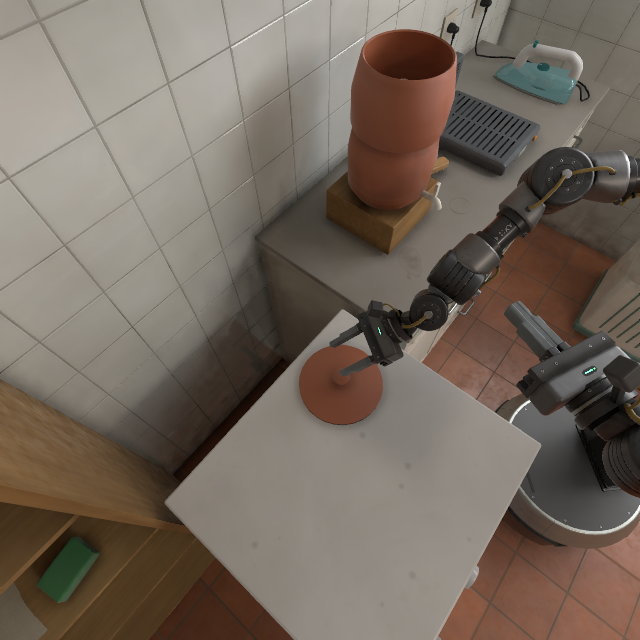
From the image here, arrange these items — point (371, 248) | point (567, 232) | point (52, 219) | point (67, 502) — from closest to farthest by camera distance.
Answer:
point (67, 502)
point (52, 219)
point (371, 248)
point (567, 232)

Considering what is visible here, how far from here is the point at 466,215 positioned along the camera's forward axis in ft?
3.988

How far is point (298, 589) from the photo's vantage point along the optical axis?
0.773 meters

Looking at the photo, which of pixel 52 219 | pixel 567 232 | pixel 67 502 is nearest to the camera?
pixel 67 502

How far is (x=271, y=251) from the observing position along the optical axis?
1174 millimetres

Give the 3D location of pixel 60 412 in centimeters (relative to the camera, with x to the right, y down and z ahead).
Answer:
(-59.5, 21.2, 95.1)

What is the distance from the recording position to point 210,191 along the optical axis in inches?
37.23

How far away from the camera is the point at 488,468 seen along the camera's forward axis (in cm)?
87.7

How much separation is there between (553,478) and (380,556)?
935 millimetres

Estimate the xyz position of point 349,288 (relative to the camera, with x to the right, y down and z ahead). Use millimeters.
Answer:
(78, -83, 1091)

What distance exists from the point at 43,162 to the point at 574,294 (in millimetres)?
2255

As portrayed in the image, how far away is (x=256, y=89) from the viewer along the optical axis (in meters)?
0.883

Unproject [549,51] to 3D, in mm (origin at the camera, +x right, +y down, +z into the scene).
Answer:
(773, -905, 1399)

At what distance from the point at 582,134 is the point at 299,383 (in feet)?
6.024

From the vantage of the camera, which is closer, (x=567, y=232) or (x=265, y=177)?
(x=265, y=177)

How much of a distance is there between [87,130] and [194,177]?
0.821ft

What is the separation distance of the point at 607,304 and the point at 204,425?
5.805 ft

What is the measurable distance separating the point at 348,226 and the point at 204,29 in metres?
0.583

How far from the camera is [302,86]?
0.994m

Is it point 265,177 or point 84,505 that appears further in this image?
point 265,177

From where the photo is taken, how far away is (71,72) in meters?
0.590

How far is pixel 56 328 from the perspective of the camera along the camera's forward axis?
2.692 ft

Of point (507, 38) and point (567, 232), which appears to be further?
point (567, 232)
